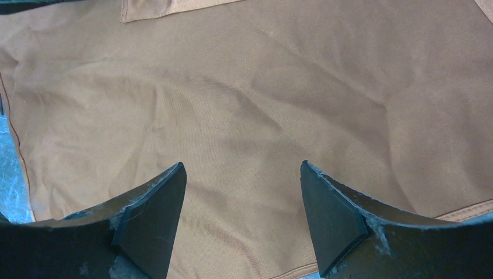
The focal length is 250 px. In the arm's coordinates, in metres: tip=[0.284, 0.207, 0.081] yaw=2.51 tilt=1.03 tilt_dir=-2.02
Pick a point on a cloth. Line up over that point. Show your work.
Cloth: at (240, 88)
Spot straight below the gripper: (267, 169)
Offset right in the image ≈ -0.024 m
Offset up in the image ≈ 0.074 m
Image right, in the arm's axes = (cos(yaw), sin(yaw)) = (cos(2.51), sin(2.51)) = (-0.807, 0.590)
Image up, in the arm's axes = (-sin(yaw), cos(yaw)) = (-0.590, -0.807)
Move = offset right × image right + offset up × image up = -0.024 × (-0.807, 0.590) + 0.074 × (-0.590, -0.807) = (-0.024, -0.074) m
Target = tip + move = (0.284, 0.207) + (-0.024, -0.074) = (0.260, 0.133) m
Distance to move = √((-0.024)² + (-0.074)²) = 0.078 m
Already lined up (within 0.02 m)? 0.078 ≥ 0.02, so no
